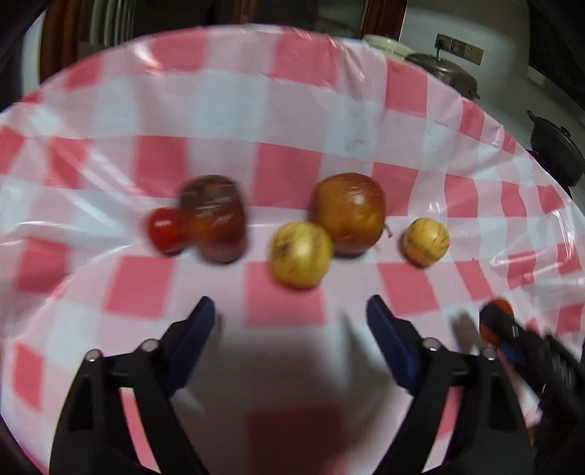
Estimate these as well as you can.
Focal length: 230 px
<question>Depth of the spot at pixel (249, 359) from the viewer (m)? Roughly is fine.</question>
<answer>0.13</answer>
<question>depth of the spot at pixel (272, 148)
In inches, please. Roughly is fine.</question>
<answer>7</answer>
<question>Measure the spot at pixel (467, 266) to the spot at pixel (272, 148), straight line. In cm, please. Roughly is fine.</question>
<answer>26</answer>
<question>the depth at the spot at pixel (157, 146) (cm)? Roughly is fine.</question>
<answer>16</answer>
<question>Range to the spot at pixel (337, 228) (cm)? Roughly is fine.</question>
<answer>16</answer>
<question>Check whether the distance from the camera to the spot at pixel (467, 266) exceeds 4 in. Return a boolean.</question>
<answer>true</answer>
